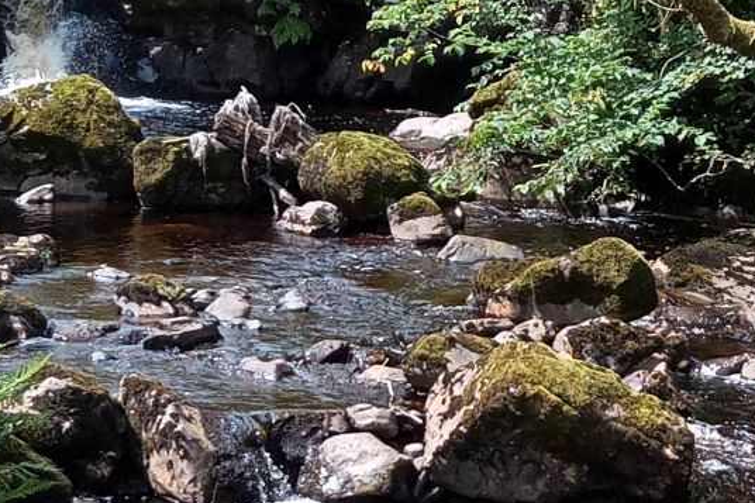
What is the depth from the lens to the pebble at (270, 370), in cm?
898.4
